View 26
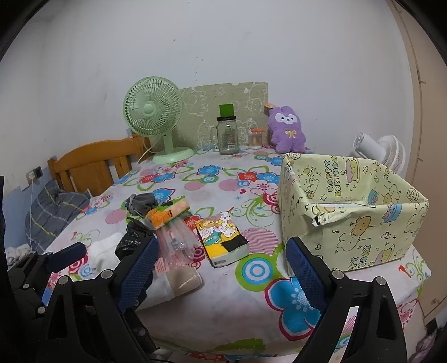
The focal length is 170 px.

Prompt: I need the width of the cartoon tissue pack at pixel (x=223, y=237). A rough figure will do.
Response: About 5 cm

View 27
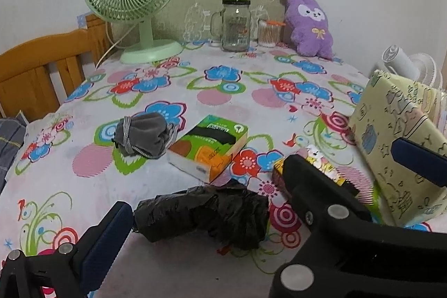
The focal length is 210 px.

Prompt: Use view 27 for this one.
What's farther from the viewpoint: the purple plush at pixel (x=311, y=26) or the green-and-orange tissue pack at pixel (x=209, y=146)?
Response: The purple plush

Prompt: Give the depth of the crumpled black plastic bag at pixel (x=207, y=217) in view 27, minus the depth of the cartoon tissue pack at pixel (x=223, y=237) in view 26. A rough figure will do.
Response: -8 cm

